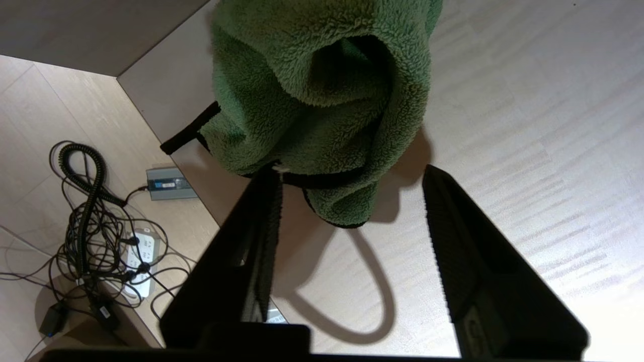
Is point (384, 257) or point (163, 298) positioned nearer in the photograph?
point (384, 257)

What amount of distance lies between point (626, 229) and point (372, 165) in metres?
0.17

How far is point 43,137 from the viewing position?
3.370ft

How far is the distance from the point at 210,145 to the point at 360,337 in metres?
0.16

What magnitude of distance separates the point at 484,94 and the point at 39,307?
153.7 centimetres

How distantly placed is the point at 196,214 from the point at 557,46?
981mm

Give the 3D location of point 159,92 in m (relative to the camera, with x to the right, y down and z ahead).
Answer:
(-0.104, -0.058, 0.205)

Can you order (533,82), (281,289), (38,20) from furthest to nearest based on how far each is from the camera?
(281,289) → (533,82) → (38,20)

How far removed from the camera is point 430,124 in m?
0.19

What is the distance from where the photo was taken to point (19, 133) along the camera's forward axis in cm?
103.5

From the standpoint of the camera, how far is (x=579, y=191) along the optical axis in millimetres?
192

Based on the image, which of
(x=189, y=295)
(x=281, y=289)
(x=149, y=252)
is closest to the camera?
(x=189, y=295)

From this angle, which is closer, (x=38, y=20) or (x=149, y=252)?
(x=38, y=20)

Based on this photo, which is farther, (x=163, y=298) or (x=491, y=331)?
(x=163, y=298)

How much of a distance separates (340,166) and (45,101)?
1.24 metres

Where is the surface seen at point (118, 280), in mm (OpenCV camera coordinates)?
(-668, 316, 1057)

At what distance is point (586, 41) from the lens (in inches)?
6.96

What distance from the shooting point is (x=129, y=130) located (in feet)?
3.23

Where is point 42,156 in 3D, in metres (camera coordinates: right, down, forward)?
(-0.907, -0.090, 1.040)

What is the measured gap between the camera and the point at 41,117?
1.02m

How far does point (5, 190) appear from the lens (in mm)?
1082

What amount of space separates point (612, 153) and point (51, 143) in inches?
52.67

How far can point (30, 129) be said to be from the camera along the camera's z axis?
1.03 m
